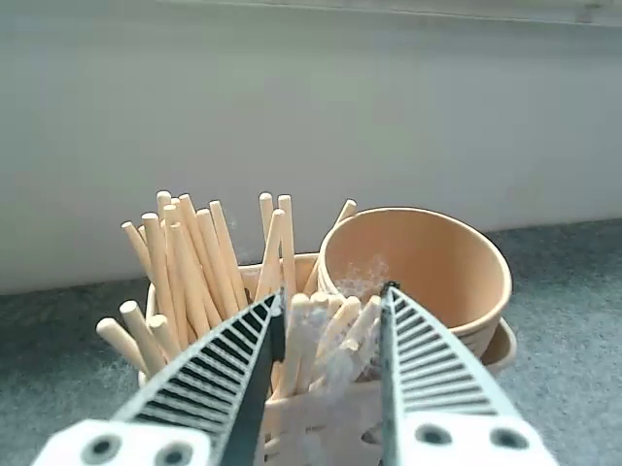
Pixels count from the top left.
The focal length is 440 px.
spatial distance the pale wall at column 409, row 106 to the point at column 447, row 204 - 0.13 m
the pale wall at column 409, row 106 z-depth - 0.40 m
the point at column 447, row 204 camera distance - 0.49 m
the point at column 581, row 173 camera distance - 0.52 m
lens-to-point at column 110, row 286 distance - 0.42 m
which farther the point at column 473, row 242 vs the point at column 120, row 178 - the point at column 120, row 178
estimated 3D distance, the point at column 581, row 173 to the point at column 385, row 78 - 0.29 m
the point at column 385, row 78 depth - 0.38 m
